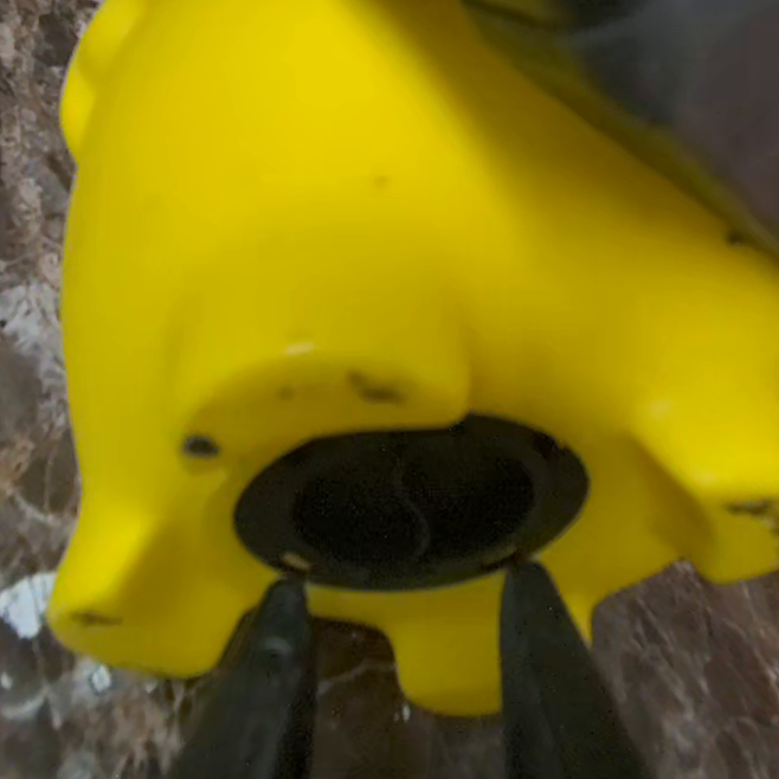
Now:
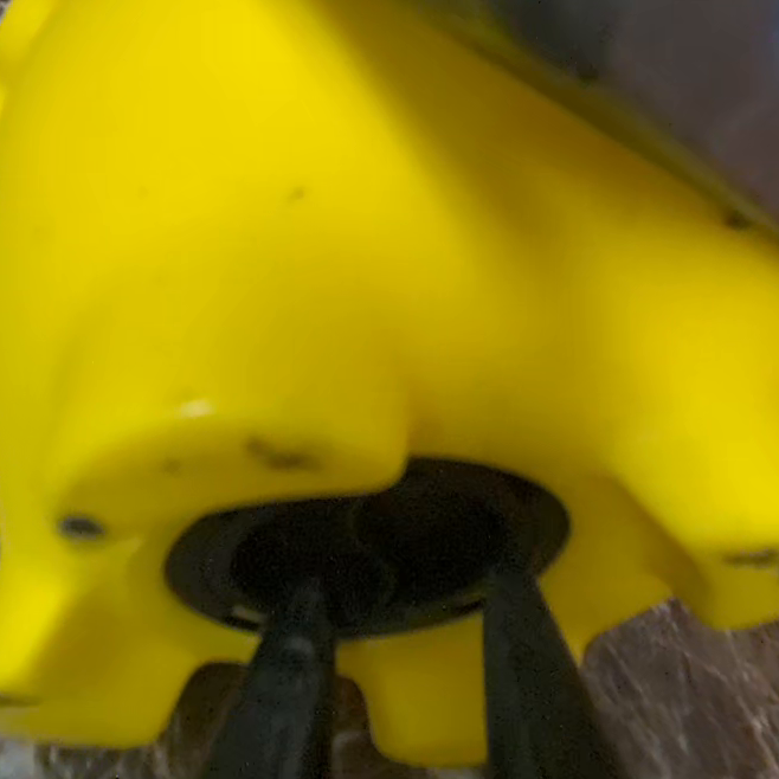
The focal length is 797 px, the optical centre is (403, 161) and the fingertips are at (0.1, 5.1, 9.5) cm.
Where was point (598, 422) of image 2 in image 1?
[622, 388]
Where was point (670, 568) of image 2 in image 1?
[675, 526]
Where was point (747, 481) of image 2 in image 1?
[747, 442]
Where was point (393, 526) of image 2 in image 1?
[433, 484]
